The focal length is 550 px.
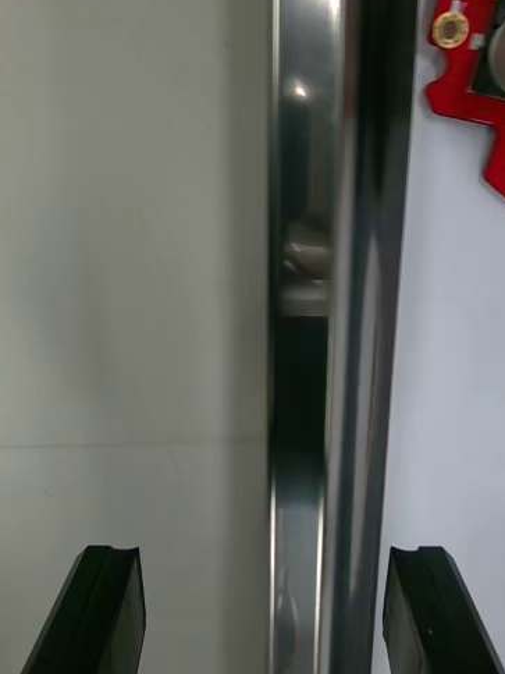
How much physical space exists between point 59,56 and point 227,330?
65mm

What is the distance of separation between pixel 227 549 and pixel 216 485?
0.020m

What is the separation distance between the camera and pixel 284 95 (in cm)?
8.0

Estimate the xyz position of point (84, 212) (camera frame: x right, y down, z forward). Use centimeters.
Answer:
(-3.6, -2.6, 11.6)

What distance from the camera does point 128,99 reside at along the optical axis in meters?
0.107

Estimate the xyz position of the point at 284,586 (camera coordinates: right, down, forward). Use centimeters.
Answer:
(0.6, 5.0, 11.3)

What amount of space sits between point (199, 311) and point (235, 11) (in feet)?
0.200

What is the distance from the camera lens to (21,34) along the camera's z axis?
4.06 inches

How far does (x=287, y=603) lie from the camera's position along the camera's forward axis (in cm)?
11.5

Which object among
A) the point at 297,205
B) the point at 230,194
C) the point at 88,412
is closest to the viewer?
the point at 297,205

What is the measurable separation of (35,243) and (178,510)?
74 mm

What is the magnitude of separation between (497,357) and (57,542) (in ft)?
0.389

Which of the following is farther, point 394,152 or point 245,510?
point 245,510

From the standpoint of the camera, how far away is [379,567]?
0.481 feet

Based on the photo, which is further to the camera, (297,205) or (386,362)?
(386,362)

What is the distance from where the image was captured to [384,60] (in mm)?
92

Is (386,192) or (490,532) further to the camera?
(490,532)

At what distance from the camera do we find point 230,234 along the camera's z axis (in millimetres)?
116

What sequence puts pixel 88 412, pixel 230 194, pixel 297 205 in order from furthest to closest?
pixel 88 412, pixel 230 194, pixel 297 205

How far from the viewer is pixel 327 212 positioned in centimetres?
8.6

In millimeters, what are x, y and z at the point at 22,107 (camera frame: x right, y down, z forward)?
(-46, -46, 108)

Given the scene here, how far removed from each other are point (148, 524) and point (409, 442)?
0.069m

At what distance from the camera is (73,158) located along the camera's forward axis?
0.111 m
